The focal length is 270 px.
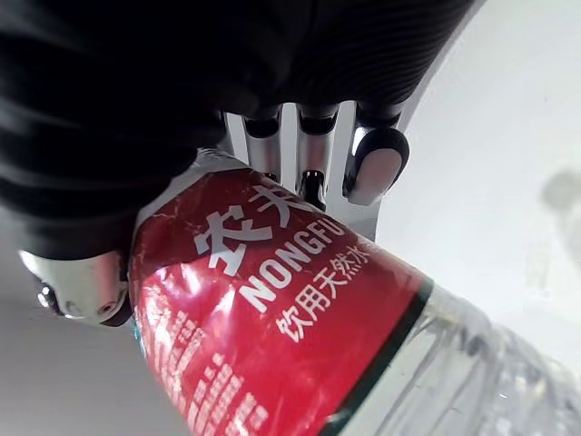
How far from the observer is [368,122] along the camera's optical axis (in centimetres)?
9.6

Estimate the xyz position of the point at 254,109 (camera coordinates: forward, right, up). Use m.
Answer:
(0.062, -0.006, 0.027)

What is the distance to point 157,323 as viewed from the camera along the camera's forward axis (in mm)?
71

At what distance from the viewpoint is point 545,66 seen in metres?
0.25

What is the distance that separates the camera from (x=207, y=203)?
0.258ft

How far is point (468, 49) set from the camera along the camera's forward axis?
38.0 cm

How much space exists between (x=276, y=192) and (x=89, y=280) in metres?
0.06

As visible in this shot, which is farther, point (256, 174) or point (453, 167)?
point (453, 167)

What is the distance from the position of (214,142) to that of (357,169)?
61 mm

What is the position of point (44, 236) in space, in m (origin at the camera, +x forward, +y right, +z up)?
(0.061, -0.053, -0.002)

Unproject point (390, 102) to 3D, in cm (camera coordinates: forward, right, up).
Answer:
(8.0, 3.2, 3.7)

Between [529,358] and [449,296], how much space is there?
0.066 ft

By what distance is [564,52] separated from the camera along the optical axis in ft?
0.76

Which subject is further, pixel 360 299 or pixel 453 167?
pixel 453 167

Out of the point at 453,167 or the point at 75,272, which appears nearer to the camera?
the point at 75,272

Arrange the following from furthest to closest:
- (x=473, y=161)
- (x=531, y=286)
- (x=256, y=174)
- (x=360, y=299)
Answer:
(x=473, y=161), (x=531, y=286), (x=256, y=174), (x=360, y=299)

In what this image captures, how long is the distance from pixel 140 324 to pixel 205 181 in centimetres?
4.5

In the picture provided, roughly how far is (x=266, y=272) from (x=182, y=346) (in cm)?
2.7

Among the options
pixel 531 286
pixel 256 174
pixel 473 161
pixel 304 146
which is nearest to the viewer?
pixel 256 174

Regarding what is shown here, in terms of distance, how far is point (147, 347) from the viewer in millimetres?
75

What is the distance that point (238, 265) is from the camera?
0.07 metres

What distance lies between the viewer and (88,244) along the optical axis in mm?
68
